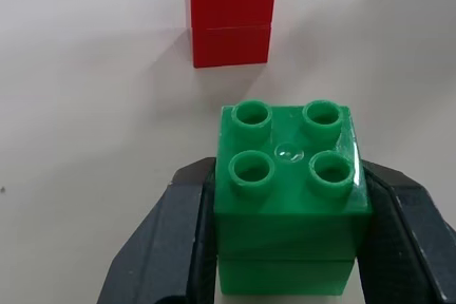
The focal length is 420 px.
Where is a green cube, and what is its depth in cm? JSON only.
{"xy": [290, 192], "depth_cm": 8.0}
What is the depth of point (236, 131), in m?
0.087
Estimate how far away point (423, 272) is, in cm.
6.0
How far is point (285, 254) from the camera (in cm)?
8.9
